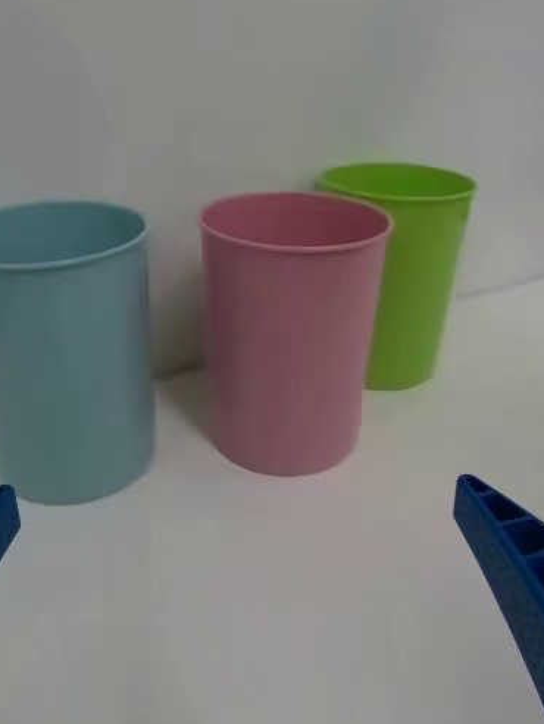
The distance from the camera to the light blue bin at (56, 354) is 41.9 centimeters.
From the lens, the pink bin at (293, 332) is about 45.6 centimeters away.
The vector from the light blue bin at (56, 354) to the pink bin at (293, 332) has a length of 18.0 centimeters.
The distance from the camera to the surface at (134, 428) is 49.8 centimeters.
